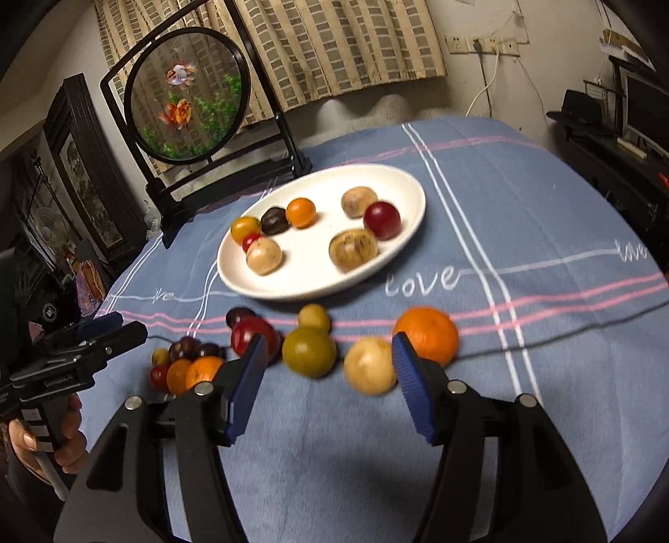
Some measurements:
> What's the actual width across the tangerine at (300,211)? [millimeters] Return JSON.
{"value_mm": 37}
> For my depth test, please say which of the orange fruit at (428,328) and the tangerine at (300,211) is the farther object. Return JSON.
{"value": "tangerine"}
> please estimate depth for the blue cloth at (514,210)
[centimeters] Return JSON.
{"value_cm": 21.7}
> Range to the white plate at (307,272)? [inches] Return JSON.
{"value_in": 10.5}
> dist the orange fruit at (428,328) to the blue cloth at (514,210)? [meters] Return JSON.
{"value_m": 0.185}
